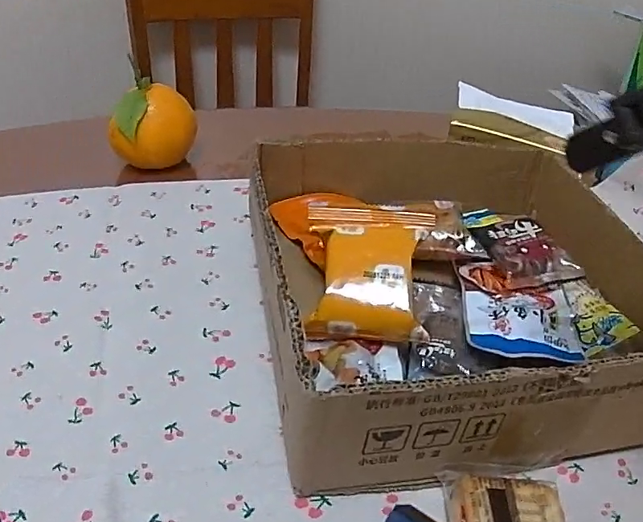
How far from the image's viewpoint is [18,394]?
304 millimetres

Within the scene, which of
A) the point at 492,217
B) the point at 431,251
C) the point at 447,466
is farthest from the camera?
the point at 492,217

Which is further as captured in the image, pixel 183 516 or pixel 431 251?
pixel 431 251

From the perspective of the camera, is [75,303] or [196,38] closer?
[75,303]

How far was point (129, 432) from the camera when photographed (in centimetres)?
29.2

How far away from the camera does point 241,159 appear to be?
0.567 metres

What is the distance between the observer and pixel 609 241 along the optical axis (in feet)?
1.321

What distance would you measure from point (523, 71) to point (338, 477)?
55.18 inches

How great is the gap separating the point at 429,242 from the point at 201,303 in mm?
158

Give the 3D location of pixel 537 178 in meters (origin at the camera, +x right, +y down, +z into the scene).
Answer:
(0.188, -0.076, 0.494)

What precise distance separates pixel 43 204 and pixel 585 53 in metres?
1.435

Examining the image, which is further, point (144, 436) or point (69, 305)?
point (69, 305)

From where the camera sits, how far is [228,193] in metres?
0.507

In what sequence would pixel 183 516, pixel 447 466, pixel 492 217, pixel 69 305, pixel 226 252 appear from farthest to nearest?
pixel 492 217
pixel 226 252
pixel 69 305
pixel 447 466
pixel 183 516

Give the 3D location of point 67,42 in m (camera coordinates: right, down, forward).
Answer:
(-0.515, -0.495, 1.155)

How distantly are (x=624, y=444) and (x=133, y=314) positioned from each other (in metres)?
0.316

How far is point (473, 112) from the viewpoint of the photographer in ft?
1.860

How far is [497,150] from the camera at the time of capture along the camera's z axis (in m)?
0.475

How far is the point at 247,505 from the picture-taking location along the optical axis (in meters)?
0.267

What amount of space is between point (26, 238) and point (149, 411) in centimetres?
21.4

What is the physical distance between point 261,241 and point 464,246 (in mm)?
139

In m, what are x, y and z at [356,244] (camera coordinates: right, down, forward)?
(0.019, -0.009, 0.332)

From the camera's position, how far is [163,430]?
29.8 cm
